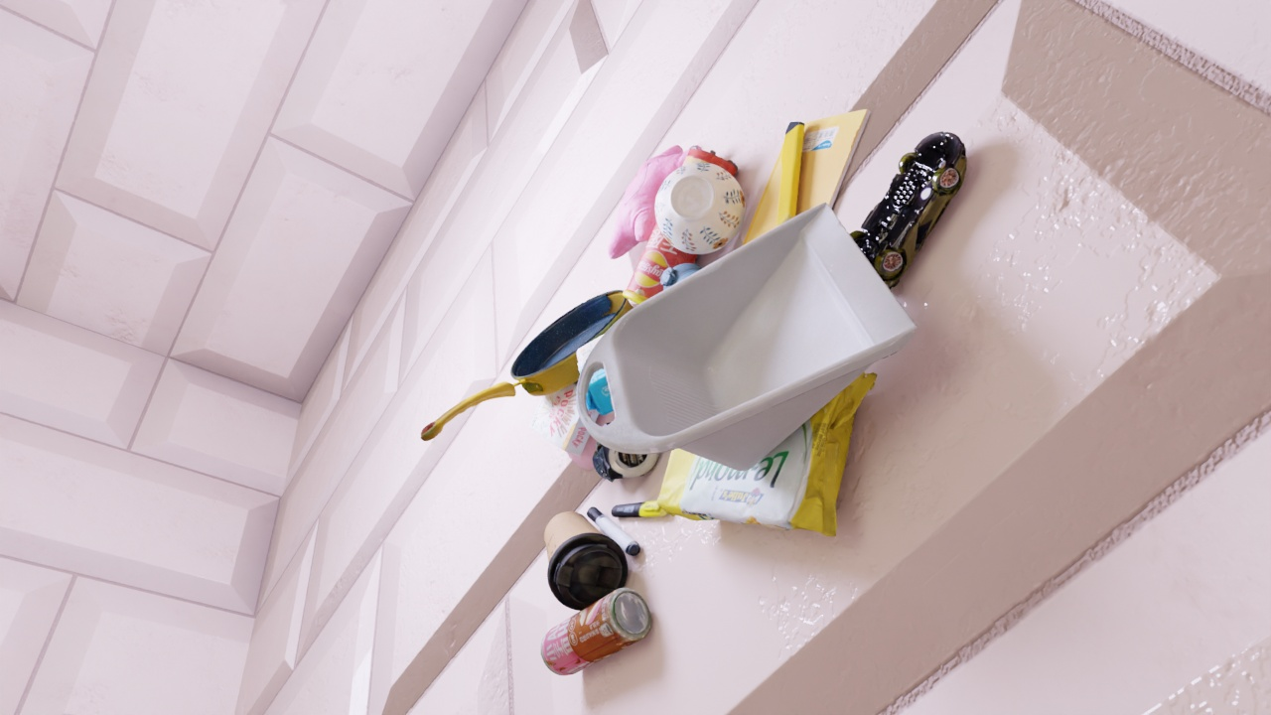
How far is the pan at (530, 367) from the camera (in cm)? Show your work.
Edges: (431, 439), (616, 290)
Physical size across the view ≈ 32.0 cm
Size in the image = sqrt((616 - 431)^2 + (439 - 290)^2) = 238 px
Focal length ≈ 910 px
Distance from the camera = focal length * physical size / size in the image = 910 * 32.0 / 238 = 122.4 cm
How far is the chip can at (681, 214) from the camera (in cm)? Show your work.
Edges: (695, 146), (652, 296)
Physical size across the view ≈ 20.3 cm
Size in the image = sqrt((695 - 652)^2 + (296 - 146)^2) = 156 px
Distance from the camera = focal length * physical size / size in the image = 910 * 20.3 / 156 = 118.4 cm
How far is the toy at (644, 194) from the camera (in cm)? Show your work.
Edges: (667, 149), (619, 257)
Physical size across the view ≈ 17.0 cm
Size in the image = sqrt((667 - 619)^2 + (257 - 149)^2) = 118 px
Distance from the camera = focal length * physical size / size in the image = 910 * 17.0 / 118 = 131.1 cm
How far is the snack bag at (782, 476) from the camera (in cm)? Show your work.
Edges: (640, 515), (875, 375)
Physical size across the view ≈ 25.9 cm
Size in the image = sqrt((875 - 640)^2 + (515 - 375)^2) = 274 px
Distance from the camera = focal length * physical size / size in the image = 910 * 25.9 / 274 = 86.0 cm
